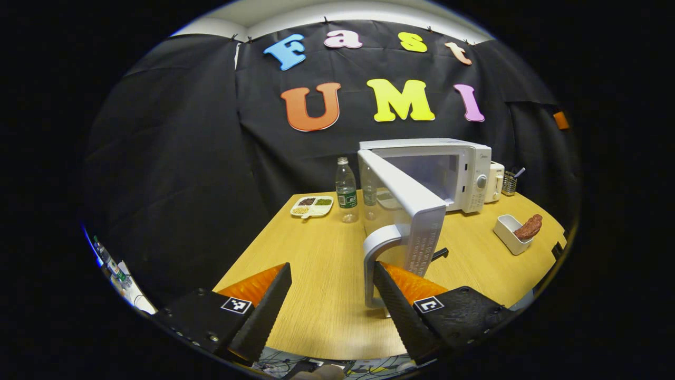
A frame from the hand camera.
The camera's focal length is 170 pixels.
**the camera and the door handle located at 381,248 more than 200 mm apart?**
no

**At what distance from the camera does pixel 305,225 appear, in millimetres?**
515 mm

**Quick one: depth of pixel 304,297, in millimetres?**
252 mm

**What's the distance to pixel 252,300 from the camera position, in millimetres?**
76 mm

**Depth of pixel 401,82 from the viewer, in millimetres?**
651 mm

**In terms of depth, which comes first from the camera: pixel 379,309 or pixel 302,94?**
pixel 379,309

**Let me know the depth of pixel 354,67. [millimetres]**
634 mm

